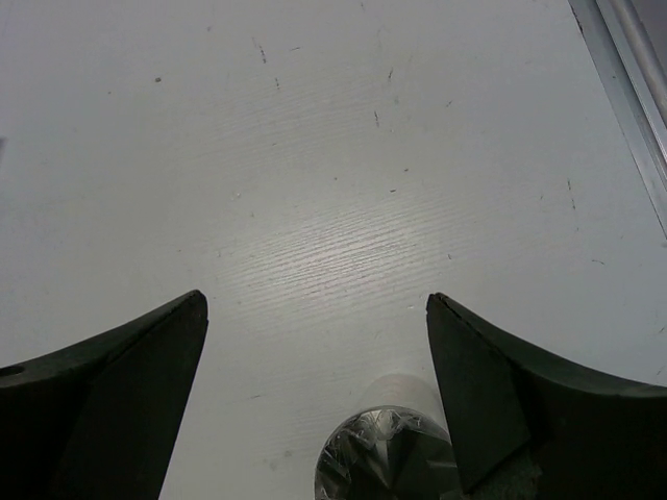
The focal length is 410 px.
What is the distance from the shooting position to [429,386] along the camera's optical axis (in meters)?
0.32

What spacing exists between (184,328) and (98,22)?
0.46 m

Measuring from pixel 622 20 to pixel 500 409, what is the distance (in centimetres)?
43.9

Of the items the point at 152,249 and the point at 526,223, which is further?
the point at 152,249

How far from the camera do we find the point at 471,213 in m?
0.34

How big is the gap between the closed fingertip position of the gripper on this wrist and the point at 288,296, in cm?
20.5

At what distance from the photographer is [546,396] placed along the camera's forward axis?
0.07m

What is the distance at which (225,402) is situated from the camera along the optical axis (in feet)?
1.14

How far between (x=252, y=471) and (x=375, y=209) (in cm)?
24.0

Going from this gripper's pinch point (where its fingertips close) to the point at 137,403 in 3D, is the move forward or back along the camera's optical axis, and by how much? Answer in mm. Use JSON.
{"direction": "back", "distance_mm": 52}

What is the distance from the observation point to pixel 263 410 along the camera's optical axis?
0.34 metres

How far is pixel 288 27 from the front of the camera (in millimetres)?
394

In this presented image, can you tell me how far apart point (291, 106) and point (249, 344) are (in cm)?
22.0

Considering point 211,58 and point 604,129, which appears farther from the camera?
point 211,58

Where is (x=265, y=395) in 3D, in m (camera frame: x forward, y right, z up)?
(0.341, -0.058, -0.117)

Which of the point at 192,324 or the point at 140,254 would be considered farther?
the point at 140,254

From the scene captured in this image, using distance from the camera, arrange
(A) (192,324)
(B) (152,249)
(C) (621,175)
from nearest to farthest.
(A) (192,324)
(C) (621,175)
(B) (152,249)

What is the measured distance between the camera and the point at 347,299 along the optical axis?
0.34 metres

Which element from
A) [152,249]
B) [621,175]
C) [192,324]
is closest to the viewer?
[192,324]

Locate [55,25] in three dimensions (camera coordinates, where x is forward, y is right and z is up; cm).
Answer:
(44.3, -30.5, 25.3)

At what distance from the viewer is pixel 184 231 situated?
0.38 meters

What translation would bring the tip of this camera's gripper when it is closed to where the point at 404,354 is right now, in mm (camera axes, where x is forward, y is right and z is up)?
(178, 63, -62)

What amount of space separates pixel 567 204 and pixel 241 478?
346 mm

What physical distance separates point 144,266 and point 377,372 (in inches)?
9.20

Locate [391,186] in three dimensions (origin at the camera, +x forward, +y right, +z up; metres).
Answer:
(0.352, 0.049, 0.060)

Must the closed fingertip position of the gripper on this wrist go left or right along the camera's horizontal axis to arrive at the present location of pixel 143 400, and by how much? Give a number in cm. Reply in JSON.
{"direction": "left", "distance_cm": 4.1}

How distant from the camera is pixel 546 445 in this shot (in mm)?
66
